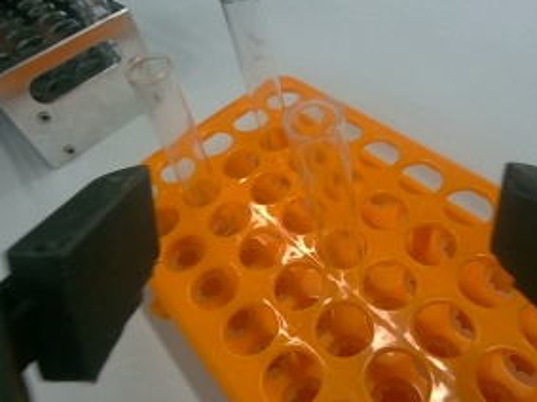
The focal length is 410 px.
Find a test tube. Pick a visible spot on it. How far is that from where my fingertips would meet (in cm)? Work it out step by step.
Where the fingertips would meet: at (328, 213), depth ≈ 11.2 cm
Test tube: at (152, 76), depth ≈ 13.8 cm
Forward = object depth - fingertip depth = 13.8 - 11.2 = 2.6 cm
Right of the fingertips ≈ -5.7 cm
Down from the fingertips ≈ -4.4 cm
Straight-line distance = √(forward² + right² + down²) = √(2.6² + (-5.7)² + (-4.4)²) = 7.7 cm
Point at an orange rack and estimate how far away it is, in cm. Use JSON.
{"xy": [403, 336], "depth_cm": 13.1}
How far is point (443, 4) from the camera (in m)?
0.346
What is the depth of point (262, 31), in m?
0.165
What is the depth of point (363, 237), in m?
0.157
